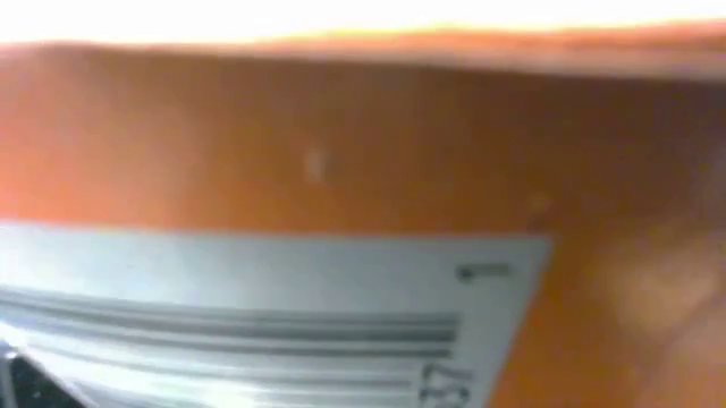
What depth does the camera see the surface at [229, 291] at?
Roughly 1.9 in.
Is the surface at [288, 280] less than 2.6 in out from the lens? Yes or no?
Yes.
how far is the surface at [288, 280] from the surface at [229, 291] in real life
Roughly 0.3 in.
